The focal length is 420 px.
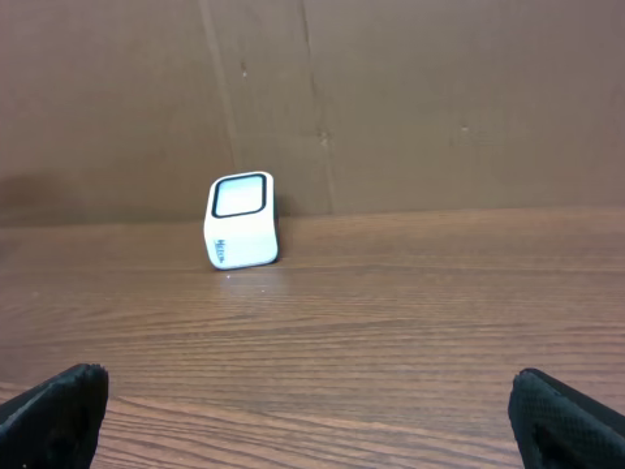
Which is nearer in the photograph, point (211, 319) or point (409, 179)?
point (211, 319)

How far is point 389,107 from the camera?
565 millimetres

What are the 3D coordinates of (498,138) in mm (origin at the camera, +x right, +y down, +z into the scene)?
(240, -124, 546)

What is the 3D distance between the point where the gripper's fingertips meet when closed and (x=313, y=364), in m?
0.282

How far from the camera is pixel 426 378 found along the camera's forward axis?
333 millimetres

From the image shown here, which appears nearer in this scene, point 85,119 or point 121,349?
point 121,349

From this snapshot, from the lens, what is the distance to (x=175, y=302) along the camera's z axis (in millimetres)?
493

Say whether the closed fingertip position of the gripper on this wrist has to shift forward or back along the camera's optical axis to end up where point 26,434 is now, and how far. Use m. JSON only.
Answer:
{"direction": "back", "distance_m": 0.025}

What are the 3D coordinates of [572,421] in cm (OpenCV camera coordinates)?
(4.5, 3.3, 7.3)

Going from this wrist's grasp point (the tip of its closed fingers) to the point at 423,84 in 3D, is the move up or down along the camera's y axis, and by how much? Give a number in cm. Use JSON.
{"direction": "up", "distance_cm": 22.7}

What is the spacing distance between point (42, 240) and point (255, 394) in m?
0.614

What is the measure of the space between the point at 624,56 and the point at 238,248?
1.627ft

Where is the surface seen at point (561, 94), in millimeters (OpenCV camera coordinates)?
(299, -168, 504)

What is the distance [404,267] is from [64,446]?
1.415 ft

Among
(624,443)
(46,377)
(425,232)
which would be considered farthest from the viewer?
(425,232)

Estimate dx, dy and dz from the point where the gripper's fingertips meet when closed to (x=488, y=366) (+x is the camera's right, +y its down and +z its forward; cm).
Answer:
(14.0, 7.0, 23.8)

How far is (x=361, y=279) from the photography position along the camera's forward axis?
478 mm

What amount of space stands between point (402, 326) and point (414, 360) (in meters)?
0.045

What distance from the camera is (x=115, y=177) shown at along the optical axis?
0.747m

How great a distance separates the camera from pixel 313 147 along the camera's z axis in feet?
2.035

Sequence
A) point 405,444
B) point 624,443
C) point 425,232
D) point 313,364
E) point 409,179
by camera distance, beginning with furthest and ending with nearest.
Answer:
point 409,179
point 425,232
point 313,364
point 405,444
point 624,443

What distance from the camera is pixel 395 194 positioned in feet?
2.030

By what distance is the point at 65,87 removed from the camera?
69.2cm

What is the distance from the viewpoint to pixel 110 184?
0.758 metres

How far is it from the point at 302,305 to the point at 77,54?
55.1cm

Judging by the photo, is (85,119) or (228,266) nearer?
(228,266)

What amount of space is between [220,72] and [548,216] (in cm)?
49.0
